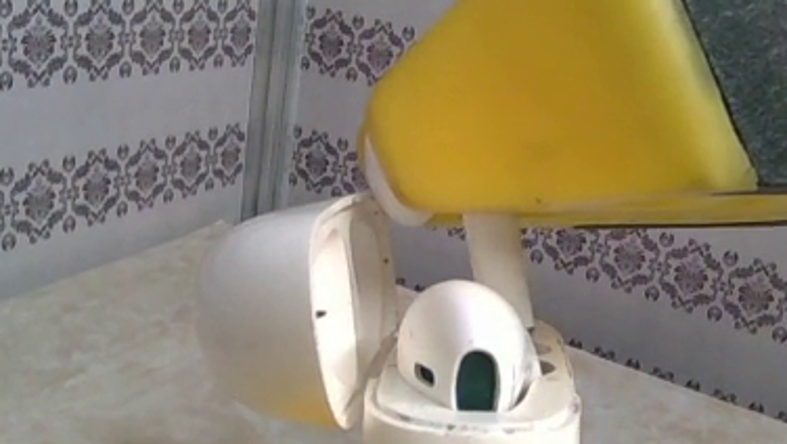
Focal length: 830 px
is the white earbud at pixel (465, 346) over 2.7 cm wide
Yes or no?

no

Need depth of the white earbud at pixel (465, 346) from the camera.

7.1 cm or so.

